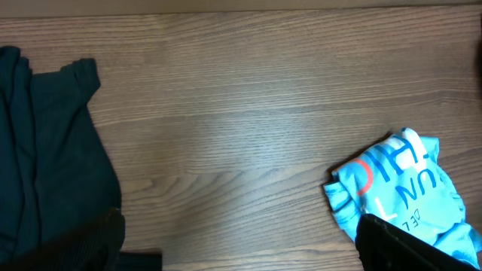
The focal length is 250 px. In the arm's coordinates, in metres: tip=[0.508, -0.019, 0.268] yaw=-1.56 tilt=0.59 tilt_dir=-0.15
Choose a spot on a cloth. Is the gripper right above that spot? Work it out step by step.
Cloth: at (392, 184)
Spot straight below the gripper: (221, 181)
Error right in the picture ≈ 0.235 m
Error up in the picture ≈ -0.003 m
Picture right, in the arm's axes = (cos(yaw), sin(yaw)) = (cos(-1.56), sin(-1.56)) = (0.011, -1.000)
Picture up, in the arm's axes = (-sin(yaw), cos(yaw)) = (1.000, 0.011)
Move = error right × picture right + error up × picture up = 0.235 × (0.011, -1.000) + (-0.003) × (1.000, 0.011) = (0.000, -0.235) m
New position = tip + move = (0.508, -0.019) + (0.000, -0.235) = (0.508, -0.254) m
Length of the move = √(0.000² + (-0.235)²) = 0.235 m
Lined up (within 0.02 m)? 0.235 ≥ 0.02, so no
